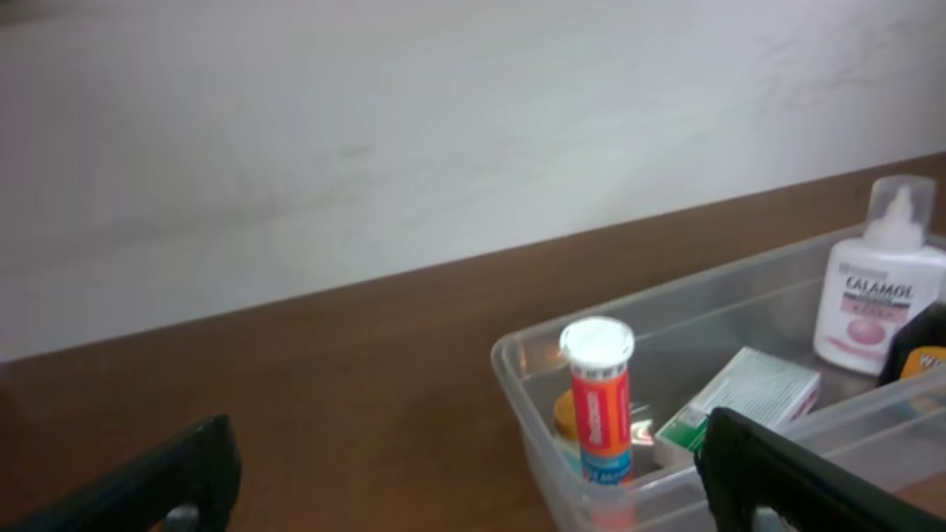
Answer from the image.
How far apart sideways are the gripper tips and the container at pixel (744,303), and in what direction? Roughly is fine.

0.20 meters to the right

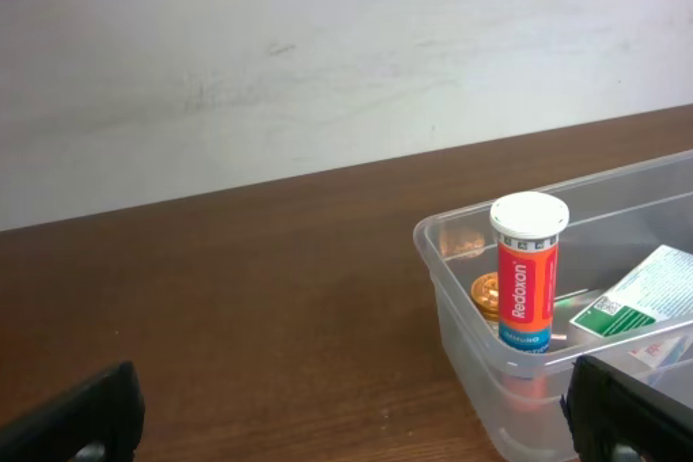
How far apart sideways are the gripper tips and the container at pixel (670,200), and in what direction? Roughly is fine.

0.22 meters to the right

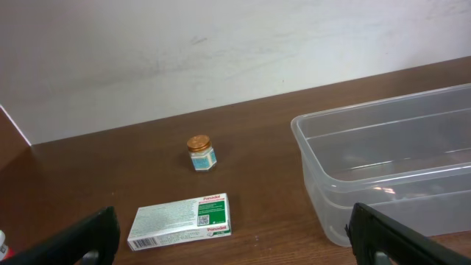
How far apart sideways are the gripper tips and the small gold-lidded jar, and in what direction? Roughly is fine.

0.06 meters to the left

